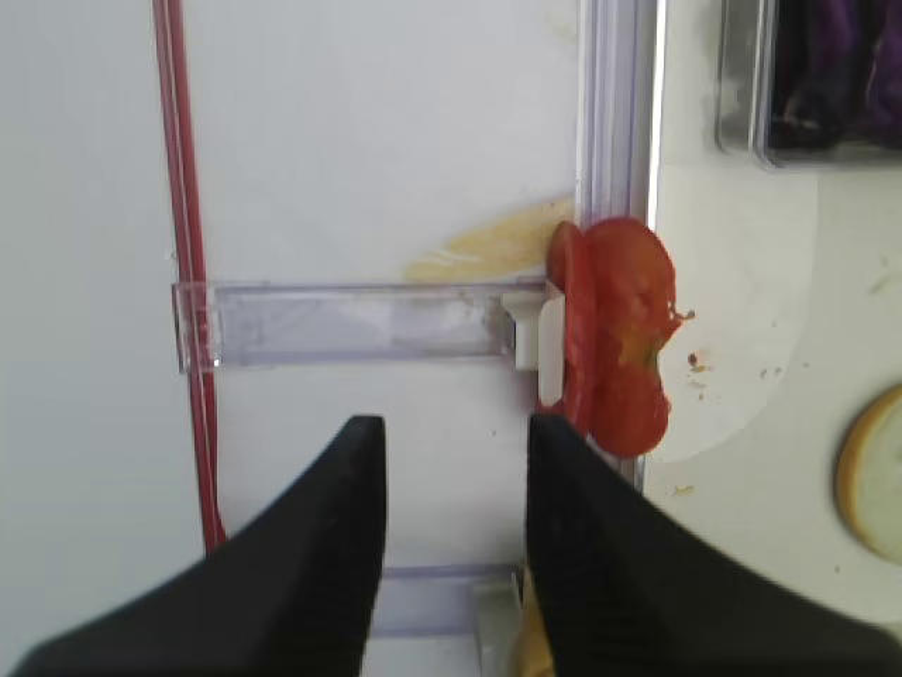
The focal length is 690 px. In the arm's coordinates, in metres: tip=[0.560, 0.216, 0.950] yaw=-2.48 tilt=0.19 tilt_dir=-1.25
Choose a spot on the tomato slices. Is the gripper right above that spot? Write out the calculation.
Tomato slices: at (613, 330)
Spot straight below the gripper: (425, 290)
Gap right in the image ≈ 0.067 m
Gap up in the image ≈ -0.008 m
Image right, in the arm's axes = (cos(yaw), sin(yaw)) = (cos(-2.48), sin(-2.48)) = (-0.789, -0.614)
Image up, in the arm's axes = (-sin(yaw), cos(yaw)) = (0.614, -0.789)
Move = gap right * image right + gap up * image up = 0.067 * (-0.789, -0.614) + (-0.008) * (0.614, -0.789) = (-0.058, -0.035) m
Goal = tip + move = (0.560, 0.216) + (-0.058, -0.035) = (0.502, 0.181) m
Distance to move = sqrt((-0.058)^2 + (-0.035)^2) = 0.068 m
Lined up (within 0.02 m)? 0.068 >= 0.02, so no
